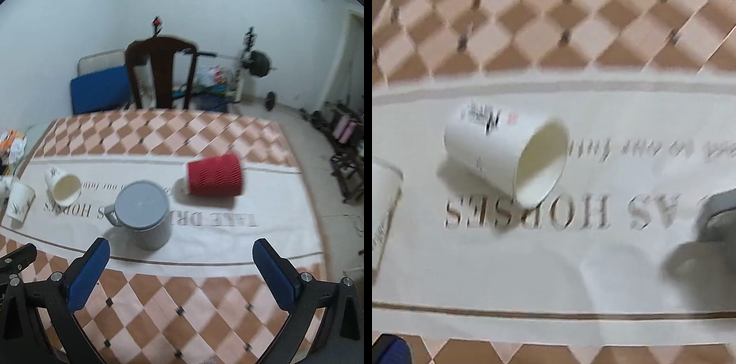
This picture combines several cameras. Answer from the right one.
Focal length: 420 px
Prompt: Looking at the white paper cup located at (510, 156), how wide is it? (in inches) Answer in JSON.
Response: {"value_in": 2.5}

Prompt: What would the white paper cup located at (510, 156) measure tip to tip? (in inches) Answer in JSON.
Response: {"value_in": 4.2}

